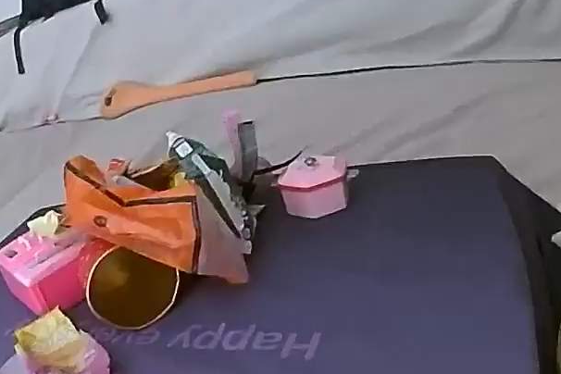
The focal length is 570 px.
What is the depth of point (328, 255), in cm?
45.4
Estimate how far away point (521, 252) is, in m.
0.413
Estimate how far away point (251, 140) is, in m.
0.525
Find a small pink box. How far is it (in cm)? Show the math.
Position in the image: (317, 181)
Edges: (277, 187), (346, 187)
Apparent size = 346 − 277 = 69 px
True size ≈ 6.4 cm
Depth = focal length × true size / apparent size = 570 × 6.4 / 69 = 52.9 cm
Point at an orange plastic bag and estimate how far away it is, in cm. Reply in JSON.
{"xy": [156, 216], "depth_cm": 37.3}
